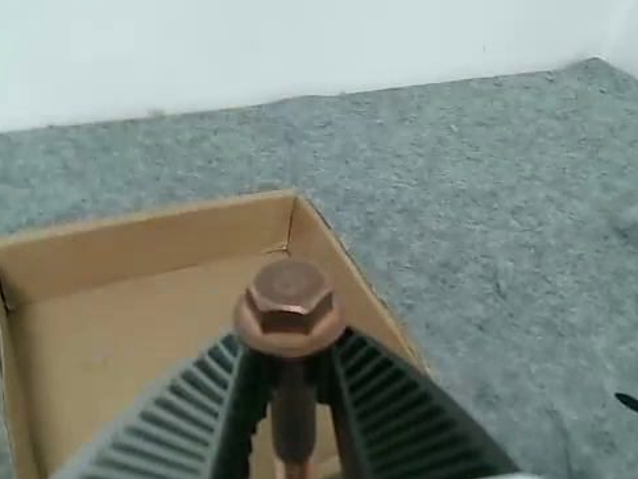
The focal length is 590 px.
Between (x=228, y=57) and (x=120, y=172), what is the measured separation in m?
0.159

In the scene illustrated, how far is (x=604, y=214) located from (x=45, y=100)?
0.422 m

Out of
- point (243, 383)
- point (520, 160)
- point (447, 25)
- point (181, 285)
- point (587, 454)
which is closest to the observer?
point (243, 383)

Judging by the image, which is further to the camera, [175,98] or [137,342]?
[175,98]

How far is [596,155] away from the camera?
0.480 metres

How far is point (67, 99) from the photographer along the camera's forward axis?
464 mm

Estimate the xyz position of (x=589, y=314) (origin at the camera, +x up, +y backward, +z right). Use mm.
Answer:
(-45, -352, 163)

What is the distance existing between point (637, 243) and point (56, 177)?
39.2 centimetres

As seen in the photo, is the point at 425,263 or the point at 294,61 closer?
the point at 425,263

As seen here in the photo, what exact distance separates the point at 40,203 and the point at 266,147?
0.506ft

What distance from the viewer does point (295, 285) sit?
11.7 centimetres

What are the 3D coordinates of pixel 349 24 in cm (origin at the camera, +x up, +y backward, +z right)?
(19.4, -53.5, 2.8)

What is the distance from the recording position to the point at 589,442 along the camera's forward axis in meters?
0.266

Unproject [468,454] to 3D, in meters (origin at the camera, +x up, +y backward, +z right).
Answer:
(-0.032, -0.087, 0.022)

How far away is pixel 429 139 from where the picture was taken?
1.537 ft

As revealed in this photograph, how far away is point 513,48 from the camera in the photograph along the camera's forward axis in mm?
638

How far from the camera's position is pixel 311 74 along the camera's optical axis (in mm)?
542

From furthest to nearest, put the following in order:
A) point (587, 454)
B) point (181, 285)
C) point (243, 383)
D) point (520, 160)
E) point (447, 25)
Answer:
point (447, 25), point (520, 160), point (181, 285), point (587, 454), point (243, 383)

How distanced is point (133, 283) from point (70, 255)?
0.036m

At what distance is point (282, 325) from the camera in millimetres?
115

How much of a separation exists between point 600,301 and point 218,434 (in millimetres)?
331

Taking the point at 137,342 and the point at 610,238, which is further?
the point at 610,238

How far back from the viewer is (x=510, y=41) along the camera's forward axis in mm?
632
